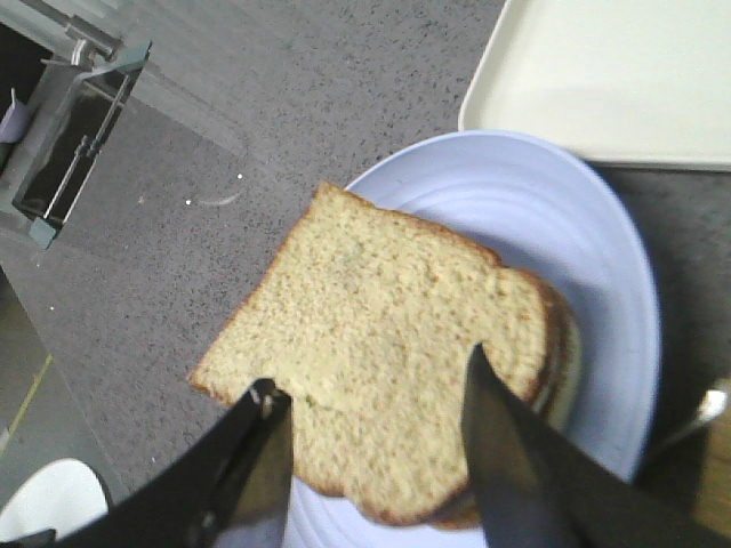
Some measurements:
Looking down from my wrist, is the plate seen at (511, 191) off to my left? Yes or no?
no
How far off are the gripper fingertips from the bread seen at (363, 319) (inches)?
My estimate: 4.0 inches.
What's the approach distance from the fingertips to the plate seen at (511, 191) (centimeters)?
Approx. 13.6 centimeters.
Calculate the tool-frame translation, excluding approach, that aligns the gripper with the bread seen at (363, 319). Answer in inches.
It's 0.1 inches to the left and 1.1 inches down.
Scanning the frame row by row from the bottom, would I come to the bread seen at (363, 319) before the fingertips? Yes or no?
No.
